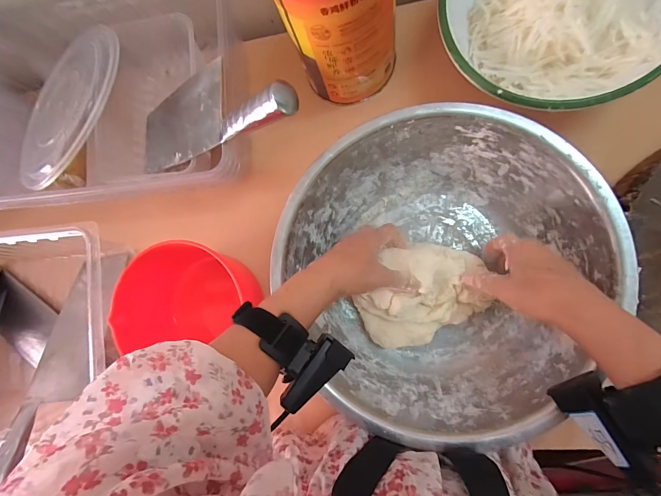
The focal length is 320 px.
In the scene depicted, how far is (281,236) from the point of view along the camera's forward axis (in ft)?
1.17

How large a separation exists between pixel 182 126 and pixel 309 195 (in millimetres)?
200

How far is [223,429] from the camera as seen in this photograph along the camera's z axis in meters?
0.22

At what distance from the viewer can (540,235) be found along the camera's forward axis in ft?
1.24

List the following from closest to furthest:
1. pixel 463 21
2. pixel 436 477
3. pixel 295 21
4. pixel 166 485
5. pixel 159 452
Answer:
1. pixel 166 485
2. pixel 159 452
3. pixel 436 477
4. pixel 295 21
5. pixel 463 21

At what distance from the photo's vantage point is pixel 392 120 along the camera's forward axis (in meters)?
0.34

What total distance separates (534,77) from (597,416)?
325mm

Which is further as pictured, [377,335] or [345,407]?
[377,335]

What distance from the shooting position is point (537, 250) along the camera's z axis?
302 millimetres

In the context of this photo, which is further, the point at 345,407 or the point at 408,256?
the point at 408,256

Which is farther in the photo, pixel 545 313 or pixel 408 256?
pixel 408 256

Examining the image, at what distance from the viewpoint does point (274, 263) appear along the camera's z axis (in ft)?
1.17

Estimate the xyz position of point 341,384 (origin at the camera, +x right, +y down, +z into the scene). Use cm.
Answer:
(1.3, 15.2, 35.6)

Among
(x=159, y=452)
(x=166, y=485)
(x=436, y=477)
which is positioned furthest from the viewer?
(x=436, y=477)

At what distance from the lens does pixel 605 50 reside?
0.33m

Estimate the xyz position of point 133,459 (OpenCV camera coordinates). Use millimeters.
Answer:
(-119, 128, 194)

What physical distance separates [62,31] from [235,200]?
1.158ft

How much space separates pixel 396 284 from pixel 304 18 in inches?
11.00

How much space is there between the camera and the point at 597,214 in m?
0.30

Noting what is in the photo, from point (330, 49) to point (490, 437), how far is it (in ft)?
1.39

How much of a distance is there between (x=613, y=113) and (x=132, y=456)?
610mm

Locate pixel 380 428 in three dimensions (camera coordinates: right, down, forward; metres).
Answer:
(0.052, 0.185, 0.328)

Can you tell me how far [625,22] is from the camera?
0.32 m
